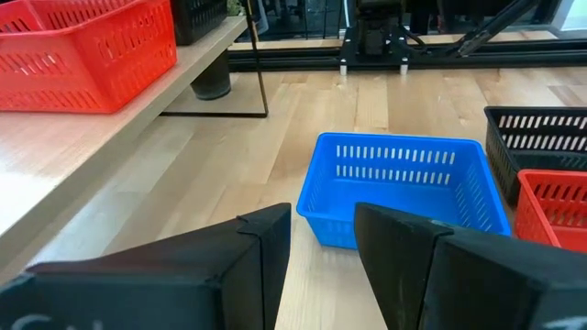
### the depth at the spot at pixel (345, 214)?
0.310 meters

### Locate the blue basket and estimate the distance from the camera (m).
(403, 187), 0.323 meters

